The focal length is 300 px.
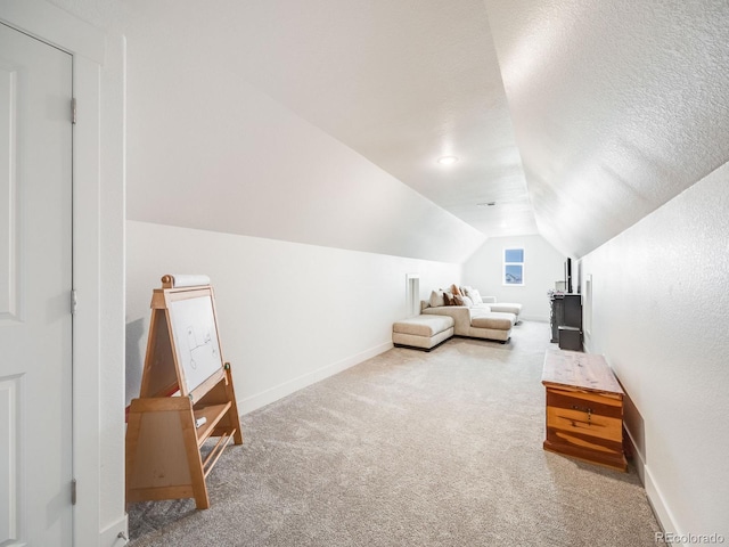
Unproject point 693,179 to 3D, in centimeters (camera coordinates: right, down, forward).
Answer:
(125, -36, 115)

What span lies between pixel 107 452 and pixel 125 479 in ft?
0.90

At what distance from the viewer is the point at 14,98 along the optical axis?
1115 millimetres

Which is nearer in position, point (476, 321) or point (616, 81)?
point (616, 81)

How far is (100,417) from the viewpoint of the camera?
1299 millimetres

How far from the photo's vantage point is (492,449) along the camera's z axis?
212 cm

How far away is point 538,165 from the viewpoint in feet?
8.06

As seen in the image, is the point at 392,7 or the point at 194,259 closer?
the point at 392,7

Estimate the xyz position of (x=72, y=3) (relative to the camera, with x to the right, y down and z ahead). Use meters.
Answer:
(-1.18, -1.09, 1.22)

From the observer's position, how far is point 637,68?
881 millimetres

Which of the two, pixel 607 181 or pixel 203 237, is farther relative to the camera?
pixel 203 237

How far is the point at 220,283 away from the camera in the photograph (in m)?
2.54

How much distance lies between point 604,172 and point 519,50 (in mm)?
874

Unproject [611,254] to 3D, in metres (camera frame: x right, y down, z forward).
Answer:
(2.24, -0.17, 2.74)

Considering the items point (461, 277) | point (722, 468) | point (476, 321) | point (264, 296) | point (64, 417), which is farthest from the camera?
point (461, 277)

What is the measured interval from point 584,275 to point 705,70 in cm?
490

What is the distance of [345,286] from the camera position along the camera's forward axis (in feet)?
13.3

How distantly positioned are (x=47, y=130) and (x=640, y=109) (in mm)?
2172

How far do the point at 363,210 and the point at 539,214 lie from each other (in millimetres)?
2943

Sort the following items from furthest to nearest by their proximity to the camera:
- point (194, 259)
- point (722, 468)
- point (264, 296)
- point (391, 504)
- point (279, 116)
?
point (264, 296) → point (194, 259) → point (279, 116) → point (391, 504) → point (722, 468)

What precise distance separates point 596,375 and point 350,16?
2.72m

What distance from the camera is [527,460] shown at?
1978mm

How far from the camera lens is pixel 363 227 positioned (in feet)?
12.5
